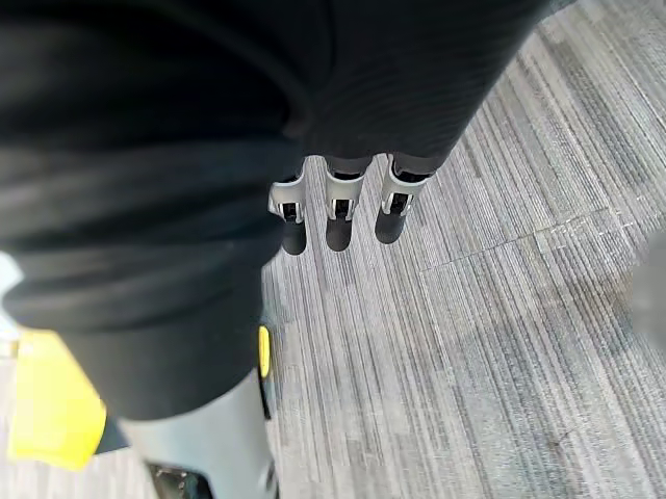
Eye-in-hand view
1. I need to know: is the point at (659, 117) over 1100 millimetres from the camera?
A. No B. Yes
A
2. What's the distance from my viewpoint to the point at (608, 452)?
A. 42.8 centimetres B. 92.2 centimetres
A
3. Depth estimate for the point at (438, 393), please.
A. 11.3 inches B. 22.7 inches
B
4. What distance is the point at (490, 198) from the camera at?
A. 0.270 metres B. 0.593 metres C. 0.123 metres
B
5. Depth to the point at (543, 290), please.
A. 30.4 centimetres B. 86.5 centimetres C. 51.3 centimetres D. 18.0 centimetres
C
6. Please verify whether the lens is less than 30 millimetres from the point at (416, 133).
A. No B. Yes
A
